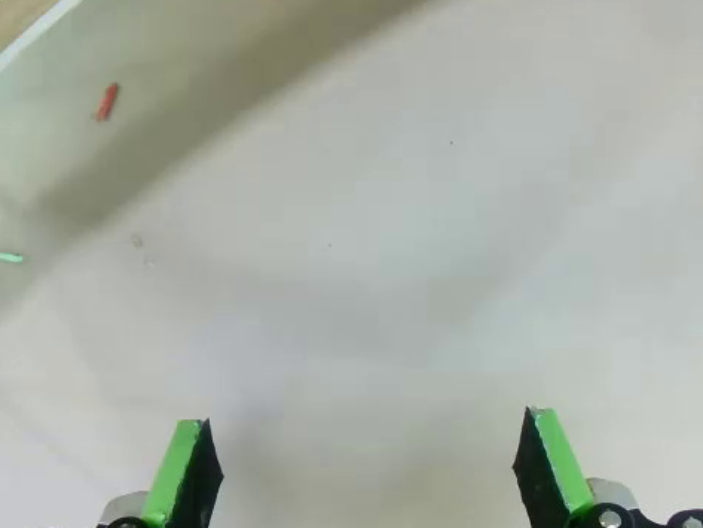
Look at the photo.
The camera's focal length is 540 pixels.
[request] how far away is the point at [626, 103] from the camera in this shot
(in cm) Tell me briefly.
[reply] About 23.1 cm.
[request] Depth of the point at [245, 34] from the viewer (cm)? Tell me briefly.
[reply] About 26.1 cm.
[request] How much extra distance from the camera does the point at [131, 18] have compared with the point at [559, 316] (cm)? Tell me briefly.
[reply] 5.0 cm more distance.
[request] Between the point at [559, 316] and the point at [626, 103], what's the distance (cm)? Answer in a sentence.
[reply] That's roughly 11.0 cm.
